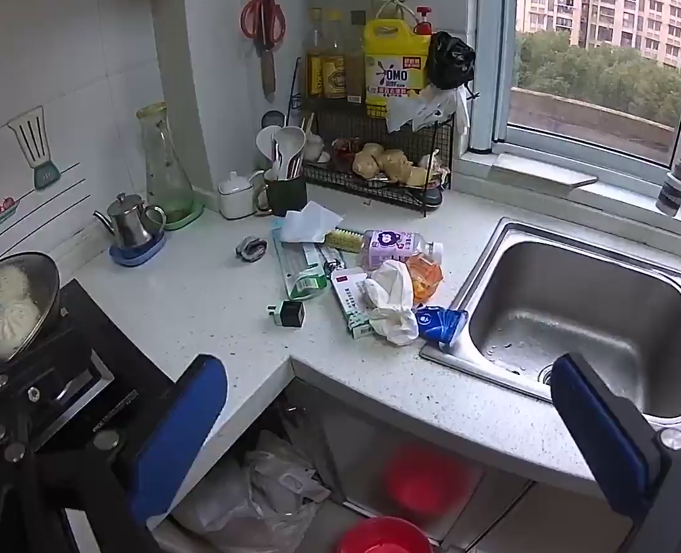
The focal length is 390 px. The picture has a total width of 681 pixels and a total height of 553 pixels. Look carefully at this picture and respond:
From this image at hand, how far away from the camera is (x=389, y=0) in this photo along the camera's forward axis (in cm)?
65.2

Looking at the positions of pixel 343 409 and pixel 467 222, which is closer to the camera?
pixel 343 409

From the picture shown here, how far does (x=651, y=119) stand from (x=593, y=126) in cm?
15.0

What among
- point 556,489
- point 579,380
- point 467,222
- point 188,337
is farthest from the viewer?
point 467,222

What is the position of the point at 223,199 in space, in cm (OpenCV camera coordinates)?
(-26.1, -16.3, 80.6)

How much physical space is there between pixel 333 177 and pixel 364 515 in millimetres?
941

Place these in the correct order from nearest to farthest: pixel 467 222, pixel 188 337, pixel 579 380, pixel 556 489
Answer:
pixel 579 380 < pixel 556 489 < pixel 188 337 < pixel 467 222

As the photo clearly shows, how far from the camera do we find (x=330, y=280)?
0.65 meters

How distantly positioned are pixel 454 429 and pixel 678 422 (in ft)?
1.07

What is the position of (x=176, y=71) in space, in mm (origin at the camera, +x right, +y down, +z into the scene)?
(-377, -436, 706)

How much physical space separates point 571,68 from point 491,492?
0.87 meters

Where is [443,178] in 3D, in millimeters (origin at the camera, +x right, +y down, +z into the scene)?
(225, -215, 805)

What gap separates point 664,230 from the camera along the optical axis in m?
0.60

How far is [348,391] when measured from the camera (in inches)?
19.32

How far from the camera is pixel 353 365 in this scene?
50.9 centimetres

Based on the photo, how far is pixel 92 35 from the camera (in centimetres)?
56.5

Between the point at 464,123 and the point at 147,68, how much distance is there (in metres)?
0.72

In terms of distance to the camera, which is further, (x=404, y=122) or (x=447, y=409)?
(x=404, y=122)

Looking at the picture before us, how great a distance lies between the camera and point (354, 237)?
68.5 centimetres

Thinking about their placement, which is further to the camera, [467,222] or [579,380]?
[467,222]

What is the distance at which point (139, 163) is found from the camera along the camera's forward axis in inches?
31.51

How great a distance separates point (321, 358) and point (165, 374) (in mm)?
233

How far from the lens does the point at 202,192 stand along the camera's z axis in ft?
2.88
